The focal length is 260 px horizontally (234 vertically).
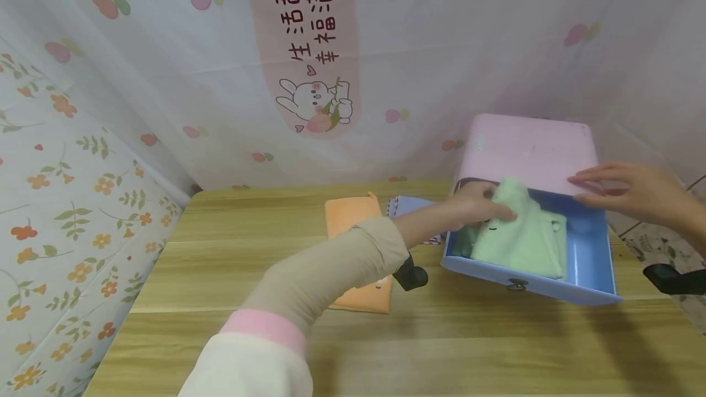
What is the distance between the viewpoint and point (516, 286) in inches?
13.61

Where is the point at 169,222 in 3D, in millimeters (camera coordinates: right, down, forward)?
(-428, 61, 616)

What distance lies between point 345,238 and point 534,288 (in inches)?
11.13

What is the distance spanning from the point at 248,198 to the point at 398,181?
1.317 feet

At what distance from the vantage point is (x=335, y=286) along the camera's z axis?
0.228 m

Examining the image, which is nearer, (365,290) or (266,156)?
(365,290)

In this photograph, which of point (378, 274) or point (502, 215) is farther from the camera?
point (502, 215)

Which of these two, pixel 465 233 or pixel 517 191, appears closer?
pixel 517 191

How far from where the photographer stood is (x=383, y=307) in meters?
0.477

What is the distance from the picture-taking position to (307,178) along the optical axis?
67.7cm

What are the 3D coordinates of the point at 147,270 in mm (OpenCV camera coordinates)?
(-436, 170, 561)

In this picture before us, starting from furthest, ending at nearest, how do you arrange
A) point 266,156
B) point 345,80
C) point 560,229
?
point 266,156 → point 345,80 → point 560,229

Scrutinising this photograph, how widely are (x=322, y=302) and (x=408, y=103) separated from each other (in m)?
0.456

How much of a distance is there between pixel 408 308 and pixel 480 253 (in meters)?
0.212

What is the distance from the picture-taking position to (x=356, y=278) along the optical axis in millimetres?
243

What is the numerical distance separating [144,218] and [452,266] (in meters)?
0.610

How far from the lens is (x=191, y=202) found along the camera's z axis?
2.222ft

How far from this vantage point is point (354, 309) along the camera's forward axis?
0.479 meters

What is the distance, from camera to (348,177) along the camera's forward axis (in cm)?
68.2

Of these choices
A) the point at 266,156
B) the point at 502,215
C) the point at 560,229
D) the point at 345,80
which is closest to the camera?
the point at 502,215

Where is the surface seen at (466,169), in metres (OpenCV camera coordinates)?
(0.191, -0.054, 0.423)

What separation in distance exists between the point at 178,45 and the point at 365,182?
18.75 inches

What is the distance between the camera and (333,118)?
0.545 meters
